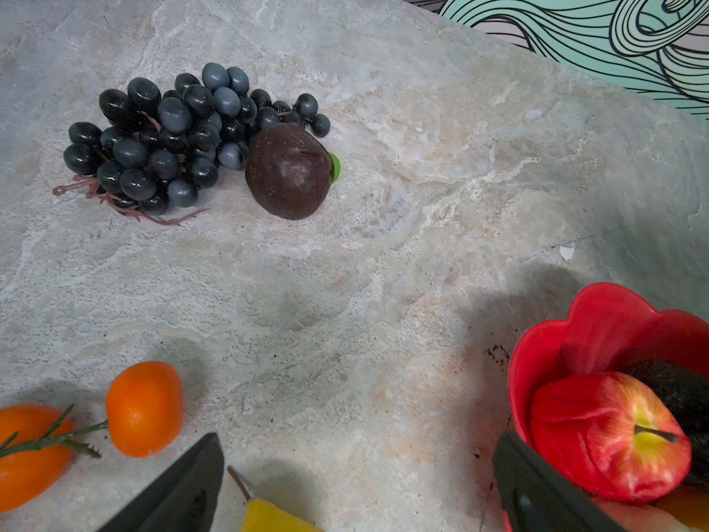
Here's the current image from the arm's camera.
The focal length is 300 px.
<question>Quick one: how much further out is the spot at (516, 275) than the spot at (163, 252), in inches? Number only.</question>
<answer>2.4</answer>
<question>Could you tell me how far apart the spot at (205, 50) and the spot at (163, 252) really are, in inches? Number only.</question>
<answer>8.0</answer>
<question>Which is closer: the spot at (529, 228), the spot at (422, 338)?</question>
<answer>spot at (422, 338)</answer>
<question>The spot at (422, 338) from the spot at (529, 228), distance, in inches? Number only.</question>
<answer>6.6</answer>
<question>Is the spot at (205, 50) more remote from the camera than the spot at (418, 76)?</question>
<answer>no</answer>
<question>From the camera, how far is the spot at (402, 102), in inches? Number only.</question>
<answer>12.9</answer>
